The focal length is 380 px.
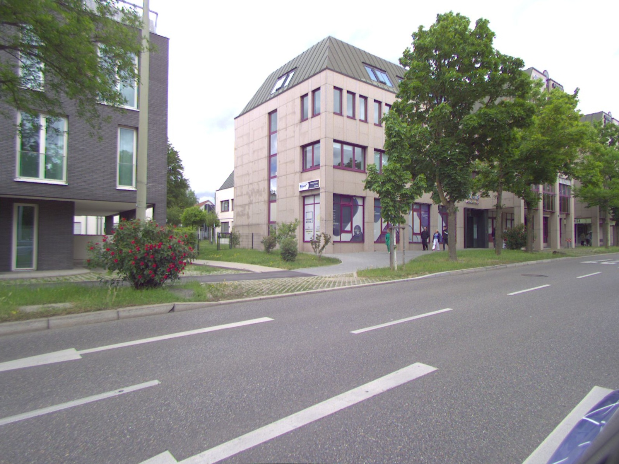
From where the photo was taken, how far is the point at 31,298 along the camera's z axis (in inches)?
266

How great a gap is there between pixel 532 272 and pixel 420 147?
7.31 meters

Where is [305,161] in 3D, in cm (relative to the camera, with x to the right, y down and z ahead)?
(-36, -507, 2871)

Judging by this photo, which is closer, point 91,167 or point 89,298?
point 89,298

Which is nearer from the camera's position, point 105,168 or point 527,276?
point 527,276

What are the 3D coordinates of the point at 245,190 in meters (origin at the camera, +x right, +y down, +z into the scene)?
(-5.32, -3.28, 31.41)

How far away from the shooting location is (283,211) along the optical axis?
27.0 meters

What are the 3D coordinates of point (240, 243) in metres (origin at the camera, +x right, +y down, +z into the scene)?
(-5.23, 0.86, 28.89)

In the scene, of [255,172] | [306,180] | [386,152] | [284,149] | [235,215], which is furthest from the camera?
[235,215]

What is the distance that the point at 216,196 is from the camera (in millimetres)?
60925

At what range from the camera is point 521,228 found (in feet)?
97.0

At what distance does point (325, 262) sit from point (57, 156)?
1218 centimetres

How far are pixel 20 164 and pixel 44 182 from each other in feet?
3.48

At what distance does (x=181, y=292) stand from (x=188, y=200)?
66.4m

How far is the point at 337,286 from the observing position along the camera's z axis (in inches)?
400

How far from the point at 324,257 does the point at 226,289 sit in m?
11.2

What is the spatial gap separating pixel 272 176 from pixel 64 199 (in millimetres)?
15026

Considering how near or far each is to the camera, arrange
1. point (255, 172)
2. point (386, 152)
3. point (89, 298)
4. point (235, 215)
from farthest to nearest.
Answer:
point (235, 215)
point (255, 172)
point (386, 152)
point (89, 298)

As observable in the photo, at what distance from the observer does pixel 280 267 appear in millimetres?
16995

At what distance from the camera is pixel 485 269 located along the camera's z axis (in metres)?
15.9

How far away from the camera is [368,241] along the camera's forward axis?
25856 mm

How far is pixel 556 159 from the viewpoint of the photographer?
23763 mm
